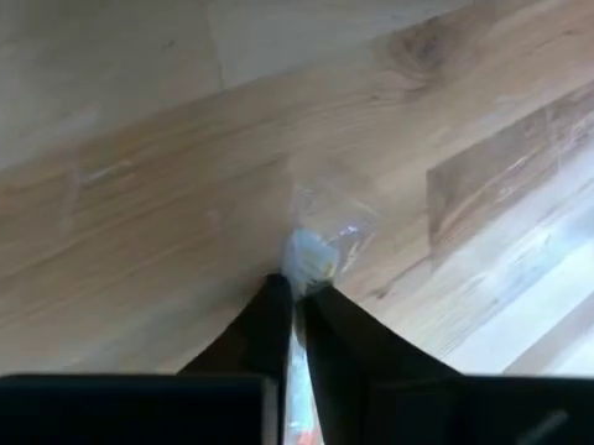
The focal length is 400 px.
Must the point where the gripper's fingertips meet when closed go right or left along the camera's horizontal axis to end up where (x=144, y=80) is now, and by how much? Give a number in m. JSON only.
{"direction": "left", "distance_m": 0.021}

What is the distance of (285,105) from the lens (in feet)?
0.228

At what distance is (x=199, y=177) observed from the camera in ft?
0.216

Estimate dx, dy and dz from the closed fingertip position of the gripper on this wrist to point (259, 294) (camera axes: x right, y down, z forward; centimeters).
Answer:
(-0.8, -0.3, -2.2)

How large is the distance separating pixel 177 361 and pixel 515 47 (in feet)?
0.354

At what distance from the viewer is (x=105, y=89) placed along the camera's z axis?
2.08 inches

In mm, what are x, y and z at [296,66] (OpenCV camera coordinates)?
(0, -26, 68)

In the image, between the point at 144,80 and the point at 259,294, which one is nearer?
the point at 144,80

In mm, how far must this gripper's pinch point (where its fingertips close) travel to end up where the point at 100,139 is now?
69

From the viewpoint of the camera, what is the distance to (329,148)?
78mm

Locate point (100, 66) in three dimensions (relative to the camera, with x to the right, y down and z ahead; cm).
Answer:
(-2.6, -2.1, 5.1)

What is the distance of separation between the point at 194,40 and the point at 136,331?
0.051m

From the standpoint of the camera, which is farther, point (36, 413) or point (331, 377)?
point (331, 377)

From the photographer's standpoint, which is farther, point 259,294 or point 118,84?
point 259,294

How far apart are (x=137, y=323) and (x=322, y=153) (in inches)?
1.83

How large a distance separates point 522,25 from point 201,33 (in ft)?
0.277

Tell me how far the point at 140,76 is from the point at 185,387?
42 mm

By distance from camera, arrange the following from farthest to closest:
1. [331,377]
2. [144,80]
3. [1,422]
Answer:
[331,377] → [144,80] → [1,422]

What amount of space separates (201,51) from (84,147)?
2.2 centimetres

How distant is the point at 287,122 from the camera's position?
2.79 inches

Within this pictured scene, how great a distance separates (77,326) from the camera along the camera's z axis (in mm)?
65

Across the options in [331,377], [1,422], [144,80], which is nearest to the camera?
[1,422]

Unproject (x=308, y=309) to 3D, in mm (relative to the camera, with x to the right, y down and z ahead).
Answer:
(2, 19, 91)

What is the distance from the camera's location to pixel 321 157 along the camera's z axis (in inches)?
3.03

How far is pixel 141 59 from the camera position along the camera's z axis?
2.13 inches

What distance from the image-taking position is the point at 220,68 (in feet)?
0.200
